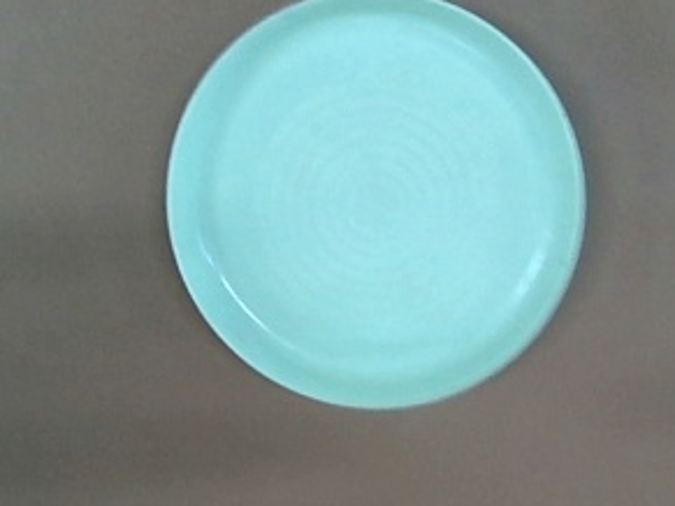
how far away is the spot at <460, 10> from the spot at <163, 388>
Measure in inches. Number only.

8.9

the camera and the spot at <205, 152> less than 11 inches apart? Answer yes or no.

no

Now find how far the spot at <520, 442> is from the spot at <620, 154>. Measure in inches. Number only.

5.8

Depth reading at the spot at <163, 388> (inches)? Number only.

17.6

